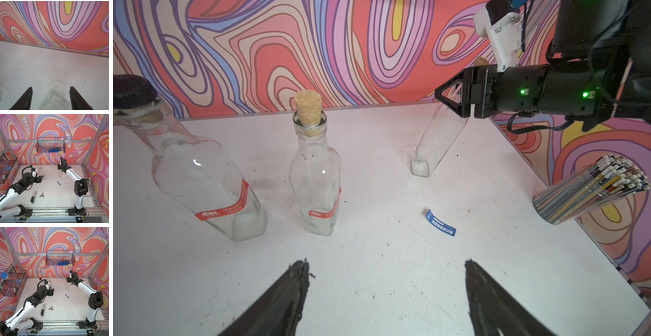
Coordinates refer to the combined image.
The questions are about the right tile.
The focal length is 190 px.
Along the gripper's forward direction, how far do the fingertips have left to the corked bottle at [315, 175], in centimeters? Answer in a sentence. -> The approach-axis offset between the TCP and the corked bottle at [315, 175] is 12.4 cm.
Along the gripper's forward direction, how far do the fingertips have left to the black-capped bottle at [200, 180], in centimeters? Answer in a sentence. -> The approach-axis offset between the TCP and the black-capped bottle at [200, 180] is 10.8 cm.
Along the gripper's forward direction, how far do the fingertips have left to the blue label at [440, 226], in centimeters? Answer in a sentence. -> The approach-axis offset between the TCP and the blue label at [440, 226] is 26.2 cm.
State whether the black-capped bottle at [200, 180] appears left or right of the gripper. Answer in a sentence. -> Compared with the jaws, the black-capped bottle at [200, 180] is off to the left.
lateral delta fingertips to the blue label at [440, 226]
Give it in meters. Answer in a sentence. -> Measured left/right from the fingertips, the blue label at [440, 226] sits 0.132 m right.
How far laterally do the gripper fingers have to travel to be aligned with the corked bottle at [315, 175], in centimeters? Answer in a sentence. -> I need to move sideways to line up with the corked bottle at [315, 175], and the move is 7.7 cm left.
